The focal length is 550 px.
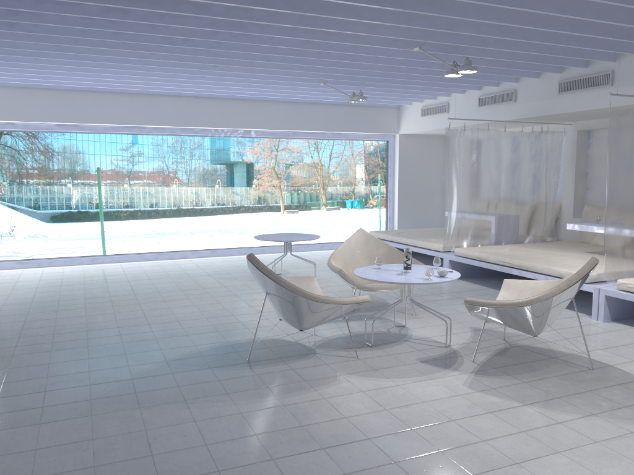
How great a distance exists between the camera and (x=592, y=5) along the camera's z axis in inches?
162

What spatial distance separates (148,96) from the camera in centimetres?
792

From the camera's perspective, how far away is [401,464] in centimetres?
246

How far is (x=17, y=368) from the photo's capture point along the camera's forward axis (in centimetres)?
370

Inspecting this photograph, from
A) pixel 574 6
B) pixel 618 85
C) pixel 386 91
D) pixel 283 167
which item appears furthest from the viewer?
pixel 283 167

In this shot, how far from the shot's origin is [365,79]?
6.91m

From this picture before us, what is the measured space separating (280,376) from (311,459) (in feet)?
3.48

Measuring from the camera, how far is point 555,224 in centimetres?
780

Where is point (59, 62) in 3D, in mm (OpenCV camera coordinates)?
(-2745, -1869, 5845)

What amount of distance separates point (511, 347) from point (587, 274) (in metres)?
0.89

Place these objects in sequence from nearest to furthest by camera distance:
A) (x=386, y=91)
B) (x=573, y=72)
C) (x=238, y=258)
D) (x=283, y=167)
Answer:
(x=573, y=72) < (x=386, y=91) < (x=238, y=258) < (x=283, y=167)

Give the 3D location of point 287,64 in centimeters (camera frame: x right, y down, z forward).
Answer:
(-33, -193, 612)

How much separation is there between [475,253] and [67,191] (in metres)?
6.76

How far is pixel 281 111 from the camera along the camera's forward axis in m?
8.73

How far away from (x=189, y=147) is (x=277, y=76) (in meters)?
3.66

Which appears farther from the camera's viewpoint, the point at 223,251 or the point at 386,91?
the point at 223,251

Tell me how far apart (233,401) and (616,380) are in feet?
7.85

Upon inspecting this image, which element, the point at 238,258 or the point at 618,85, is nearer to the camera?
the point at 618,85

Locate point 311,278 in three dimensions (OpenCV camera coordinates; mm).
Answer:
(-43, 335, 4467)

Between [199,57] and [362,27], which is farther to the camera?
[199,57]

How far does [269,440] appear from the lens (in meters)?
2.70

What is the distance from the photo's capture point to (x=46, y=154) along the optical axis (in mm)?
9053

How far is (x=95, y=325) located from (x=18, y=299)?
1.59 metres
